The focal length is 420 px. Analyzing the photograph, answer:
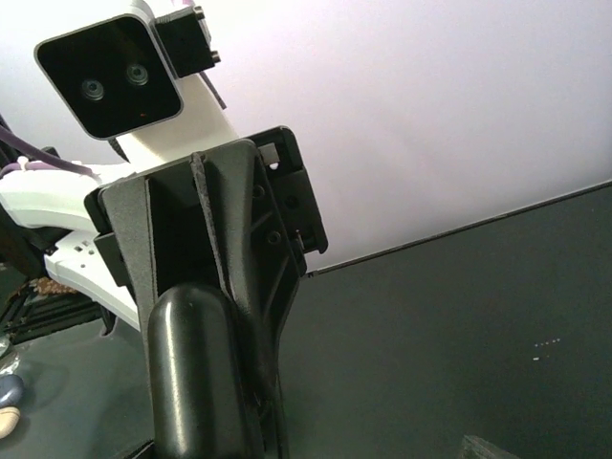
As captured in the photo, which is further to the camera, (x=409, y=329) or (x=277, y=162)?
(x=409, y=329)

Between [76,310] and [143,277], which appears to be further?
[76,310]

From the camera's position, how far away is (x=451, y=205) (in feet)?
2.60

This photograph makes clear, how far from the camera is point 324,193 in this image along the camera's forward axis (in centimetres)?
74.7

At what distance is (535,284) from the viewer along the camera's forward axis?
58.2 centimetres

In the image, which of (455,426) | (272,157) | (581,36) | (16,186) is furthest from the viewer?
(581,36)

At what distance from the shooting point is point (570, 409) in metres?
0.43

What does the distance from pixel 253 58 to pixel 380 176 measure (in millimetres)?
293

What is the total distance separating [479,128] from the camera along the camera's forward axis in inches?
28.51

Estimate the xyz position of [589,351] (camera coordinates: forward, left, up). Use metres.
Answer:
(0.478, -0.327, -0.141)

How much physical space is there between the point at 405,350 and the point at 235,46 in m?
0.49

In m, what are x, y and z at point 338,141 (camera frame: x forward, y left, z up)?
(0.698, -0.055, 0.149)

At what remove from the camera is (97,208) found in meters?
0.19

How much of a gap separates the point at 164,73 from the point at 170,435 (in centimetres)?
12.2

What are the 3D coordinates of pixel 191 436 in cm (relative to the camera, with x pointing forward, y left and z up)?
(10.0, 2.8, -5.1)

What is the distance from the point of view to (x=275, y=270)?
18.3 centimetres

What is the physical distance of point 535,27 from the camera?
2.137 ft

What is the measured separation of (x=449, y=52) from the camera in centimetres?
65.2

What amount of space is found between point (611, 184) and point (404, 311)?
1.522ft

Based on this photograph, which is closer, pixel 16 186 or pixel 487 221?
pixel 16 186

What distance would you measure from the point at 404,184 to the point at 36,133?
60.6 cm

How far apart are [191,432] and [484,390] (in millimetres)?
456

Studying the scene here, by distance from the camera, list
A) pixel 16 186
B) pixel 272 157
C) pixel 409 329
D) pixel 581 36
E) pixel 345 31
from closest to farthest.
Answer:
pixel 272 157
pixel 16 186
pixel 409 329
pixel 345 31
pixel 581 36
